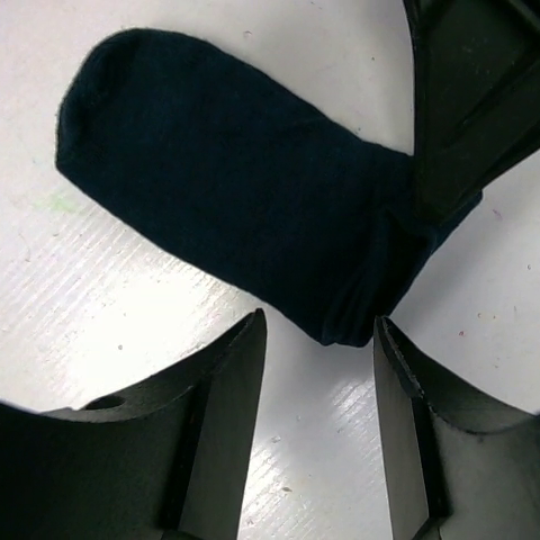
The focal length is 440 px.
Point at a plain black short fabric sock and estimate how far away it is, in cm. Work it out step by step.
Pixel: (230, 171)
Opposite edges: (72, 83), (414, 277)
Apparent span = √((414 - 72)² + (277 - 83)²) = 393 px
Actual span ≈ 16.2 cm
Depth = focal length × actual span / apparent span = 440 × 16.2 / 393 = 18.1 cm
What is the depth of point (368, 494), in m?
0.206
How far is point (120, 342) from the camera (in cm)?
19.3
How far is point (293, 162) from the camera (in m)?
0.191
